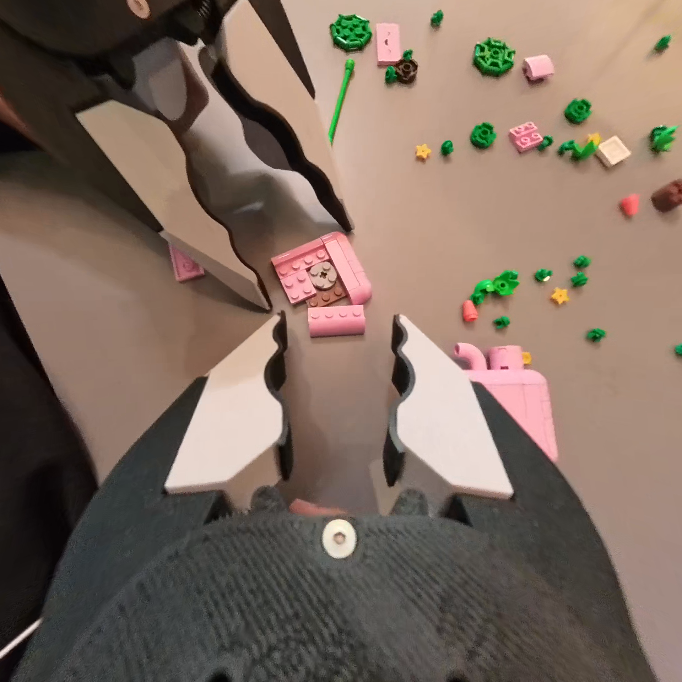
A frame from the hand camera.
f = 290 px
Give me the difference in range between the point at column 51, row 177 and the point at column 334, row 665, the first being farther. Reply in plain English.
The point at column 51, row 177 is more remote from the camera than the point at column 334, row 665 by 0.142 metres.
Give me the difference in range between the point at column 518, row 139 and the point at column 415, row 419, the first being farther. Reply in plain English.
The point at column 518, row 139 is more remote from the camera than the point at column 415, row 419 by 0.115 metres.
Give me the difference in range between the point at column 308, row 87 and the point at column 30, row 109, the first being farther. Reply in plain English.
The point at column 308, row 87 is more remote from the camera than the point at column 30, row 109 by 0.041 metres.
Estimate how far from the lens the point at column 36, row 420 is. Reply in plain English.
The camera is separated from the point at column 36, row 420 by 0.142 metres.
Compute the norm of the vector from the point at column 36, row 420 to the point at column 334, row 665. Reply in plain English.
The 3D distance between the point at column 36, row 420 and the point at column 334, row 665 comes to 0.183 metres.
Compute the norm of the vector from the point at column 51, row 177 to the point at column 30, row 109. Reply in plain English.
The segment joining the point at column 51, row 177 and the point at column 30, row 109 has a length of 0.128 metres.
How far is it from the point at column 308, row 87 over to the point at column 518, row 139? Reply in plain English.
The point at column 308, row 87 and the point at column 518, row 139 are 0.149 metres apart.
